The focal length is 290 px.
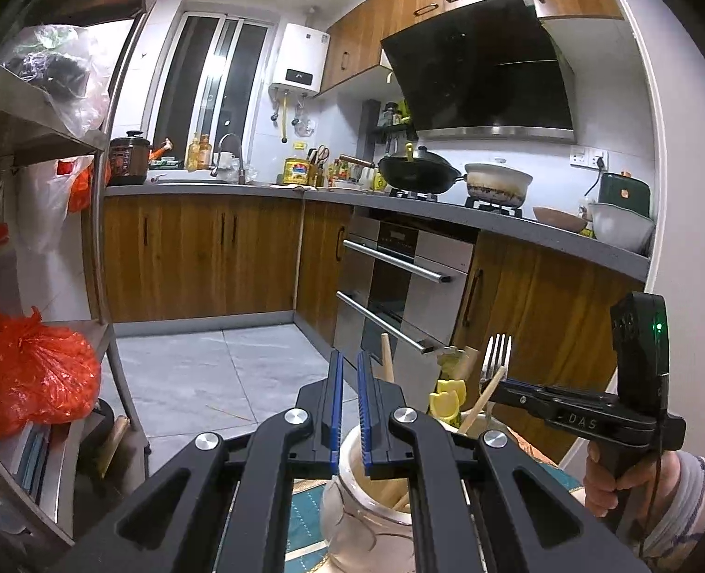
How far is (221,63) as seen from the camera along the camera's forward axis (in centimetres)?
145.4

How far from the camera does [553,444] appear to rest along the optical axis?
1.495 feet

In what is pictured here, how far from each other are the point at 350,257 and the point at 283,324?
2.433ft

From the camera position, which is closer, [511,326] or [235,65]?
[511,326]

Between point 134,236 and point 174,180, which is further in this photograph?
point 174,180

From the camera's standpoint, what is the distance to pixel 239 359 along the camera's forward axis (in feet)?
4.124

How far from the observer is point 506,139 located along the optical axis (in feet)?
3.420

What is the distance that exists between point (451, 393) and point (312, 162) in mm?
1863

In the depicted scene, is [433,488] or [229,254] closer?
[433,488]

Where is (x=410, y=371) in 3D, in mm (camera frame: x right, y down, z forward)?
(185, 271, 875)

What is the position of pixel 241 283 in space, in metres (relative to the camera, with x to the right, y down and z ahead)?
(-0.591, -0.017, 1.447)

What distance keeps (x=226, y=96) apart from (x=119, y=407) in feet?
6.647

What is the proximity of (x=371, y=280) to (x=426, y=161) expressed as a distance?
518 millimetres

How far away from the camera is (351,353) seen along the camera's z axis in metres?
1.168

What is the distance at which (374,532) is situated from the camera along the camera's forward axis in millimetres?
104

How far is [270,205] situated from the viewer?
140.0cm

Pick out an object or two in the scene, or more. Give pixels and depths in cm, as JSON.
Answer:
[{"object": "fork", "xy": [495, 358], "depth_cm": 21.7}, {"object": "oven", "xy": [397, 284], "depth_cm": 91.2}, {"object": "cream ceramic jar", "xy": [351, 517], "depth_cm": 11.3}]

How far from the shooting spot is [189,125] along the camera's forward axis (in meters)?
1.524
